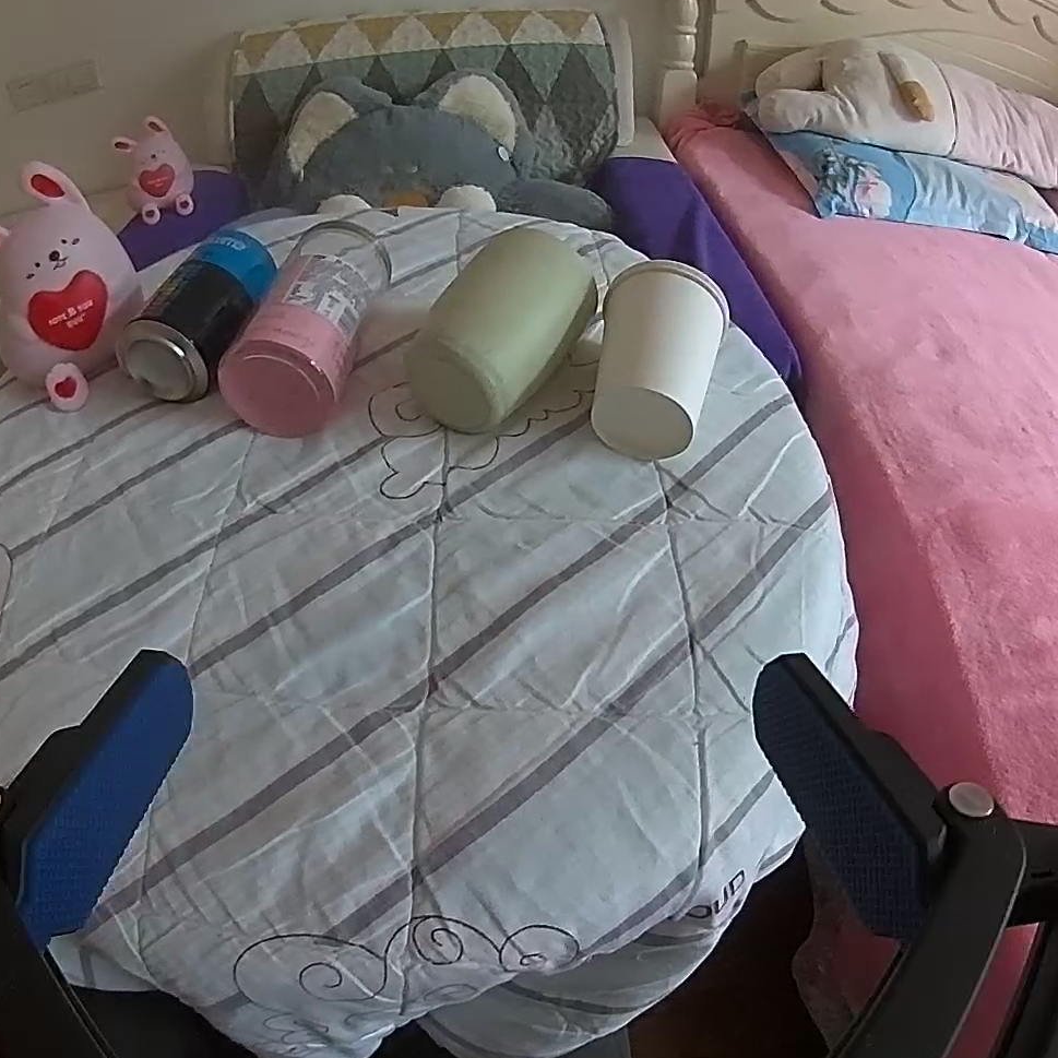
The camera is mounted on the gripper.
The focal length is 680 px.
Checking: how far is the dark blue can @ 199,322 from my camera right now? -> 36.6 cm
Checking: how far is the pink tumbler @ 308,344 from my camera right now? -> 33.4 cm
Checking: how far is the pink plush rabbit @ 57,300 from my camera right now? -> 36.7 cm
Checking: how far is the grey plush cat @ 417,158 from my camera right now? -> 93.1 cm
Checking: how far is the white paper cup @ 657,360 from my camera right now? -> 31.8 cm
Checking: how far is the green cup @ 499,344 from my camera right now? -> 32.7 cm
